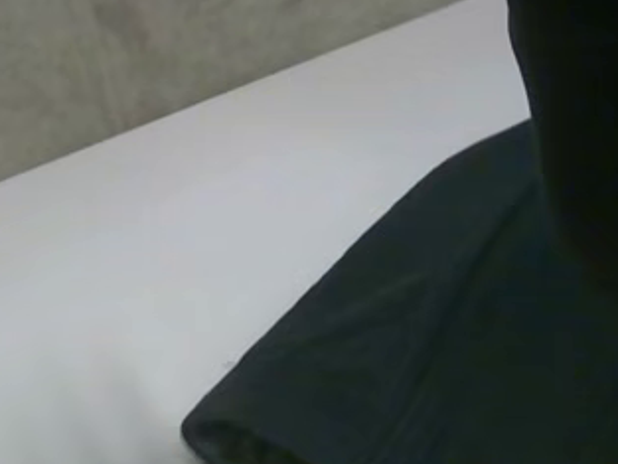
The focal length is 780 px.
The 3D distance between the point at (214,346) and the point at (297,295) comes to 57 millimetres.
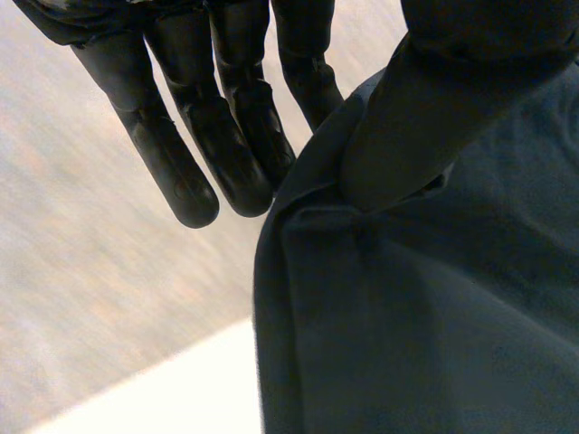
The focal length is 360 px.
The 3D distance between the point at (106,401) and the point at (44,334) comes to 161 millimetres.
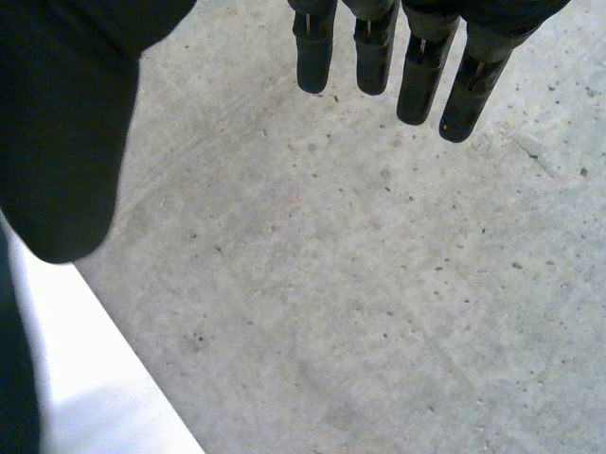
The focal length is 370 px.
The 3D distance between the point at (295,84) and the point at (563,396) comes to 519 millimetres.
